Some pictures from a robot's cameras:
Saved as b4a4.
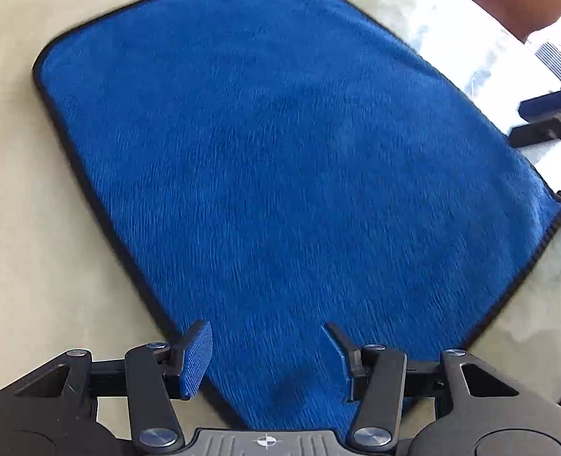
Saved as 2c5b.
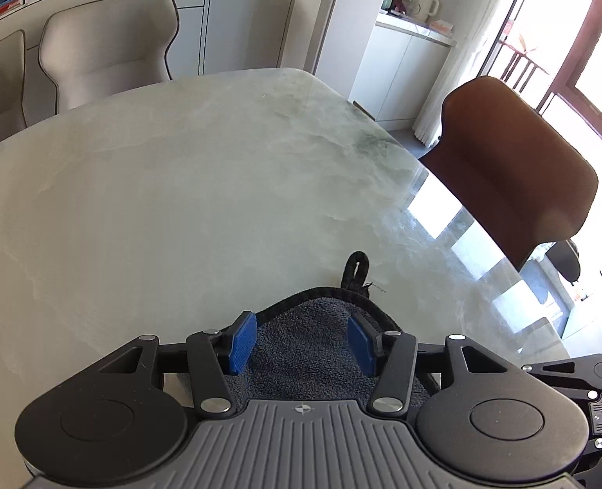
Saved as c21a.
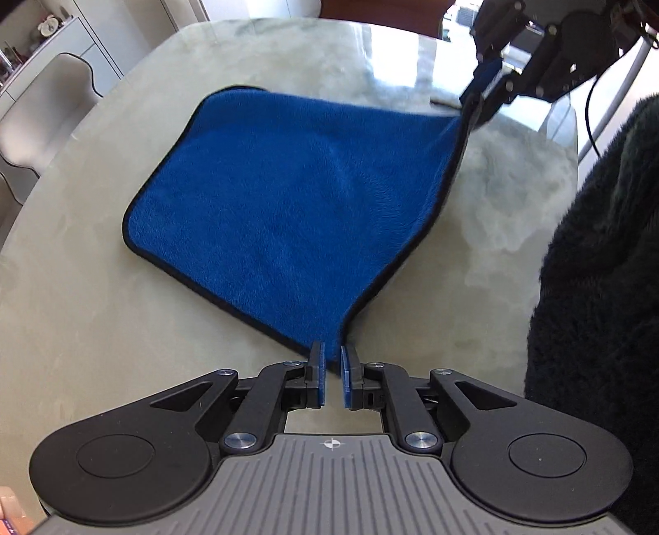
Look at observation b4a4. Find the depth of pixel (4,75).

229 mm, roughly.

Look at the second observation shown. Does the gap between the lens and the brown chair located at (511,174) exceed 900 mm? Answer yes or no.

No

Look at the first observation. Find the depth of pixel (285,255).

Somewhere near 190 mm.

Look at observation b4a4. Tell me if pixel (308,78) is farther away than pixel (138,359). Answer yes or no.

Yes

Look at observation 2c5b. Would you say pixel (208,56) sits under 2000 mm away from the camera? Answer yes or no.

Yes

